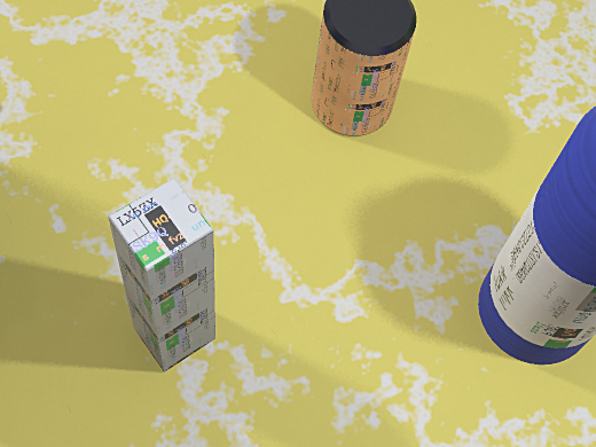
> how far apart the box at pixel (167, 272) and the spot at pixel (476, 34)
40.8 centimeters.
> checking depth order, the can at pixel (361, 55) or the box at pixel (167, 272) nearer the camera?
The box.
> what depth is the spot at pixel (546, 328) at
70.7 centimeters.
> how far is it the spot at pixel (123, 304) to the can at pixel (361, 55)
24.5 centimeters.
